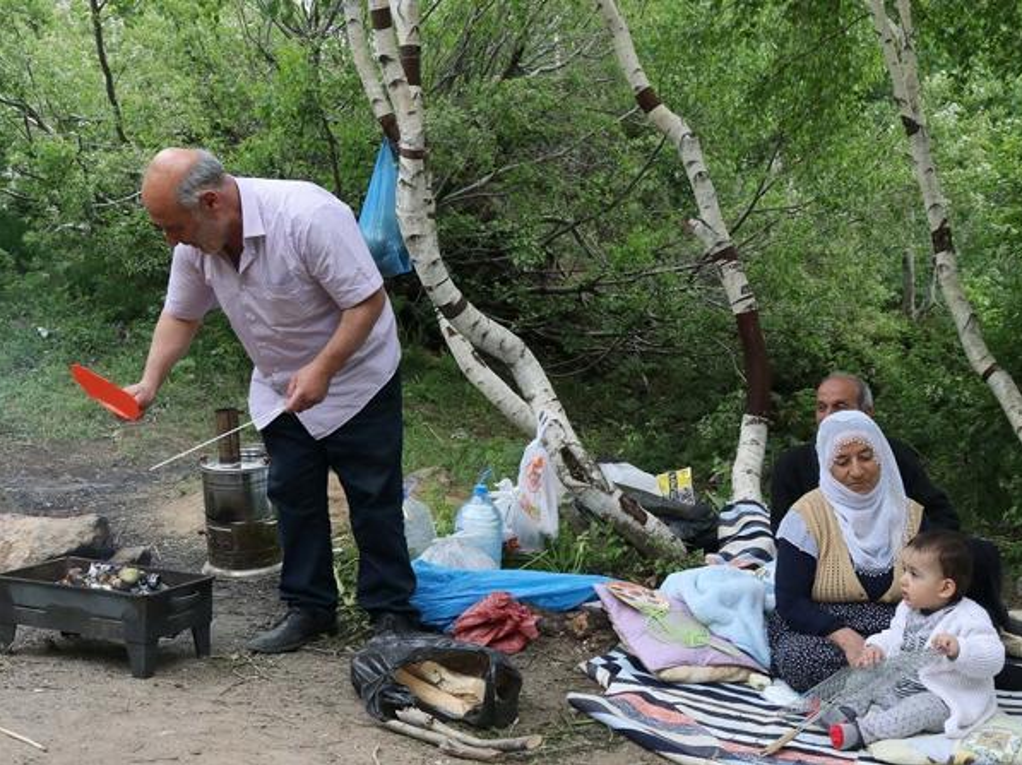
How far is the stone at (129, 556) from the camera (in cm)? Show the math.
Endpoints: (111, 556), (154, 556)
Physical span ≈ 19.0 cm
Span in the image = 154 - 111 = 43 px
Focal length ≈ 1190 px
Depth = focal length × physical span / span in the image = 1190 × 19.0 / 43 = 525.8 cm
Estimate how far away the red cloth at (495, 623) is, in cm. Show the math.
Endpoints: (461, 614), (540, 635)
Physical span ≈ 33.2 cm
Span in the image = √((540 - 461)² + (635 - 614)²) = 82 px
Depth = focal length × physical span / span in the image = 1190 × 33.2 / 82 = 481.8 cm
